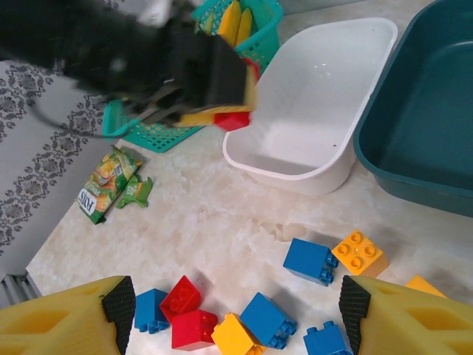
- Someone behind the camera has a finger on the smaller blue brick at (x=150, y=319). Should I tell them to slide it right or left to reach the blue lego at (x=270, y=325)?
1: left
2: right
- 2
- If paper is unrolled rightward across the image from beyond both, which of the smaller blue brick at (x=150, y=319) or the blue lego at (x=270, y=325) vanishes under it first?
1: the blue lego
2: the smaller blue brick
- 2
- If a waterline drawn on the image rose steadily from its bottom edge, which of the smaller blue brick at (x=150, y=319) or the small orange brick at (x=363, y=259) would it reach last?
1: the smaller blue brick
2: the small orange brick
- 2
